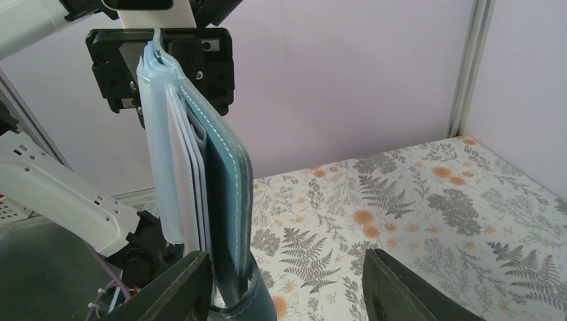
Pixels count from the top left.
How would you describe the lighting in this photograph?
Dim and fairly even.
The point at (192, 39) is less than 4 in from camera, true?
Nope.
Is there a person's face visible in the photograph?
No, no person's face is visible in the photograph.
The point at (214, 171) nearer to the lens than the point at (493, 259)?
Yep.
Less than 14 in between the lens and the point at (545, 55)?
Nope.
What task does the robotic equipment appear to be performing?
Handling a pale blue, fabric-like item.
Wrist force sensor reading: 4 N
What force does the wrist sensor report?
The wrist sensor reports a force of 4 N.
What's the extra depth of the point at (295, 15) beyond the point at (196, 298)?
19.7 in.
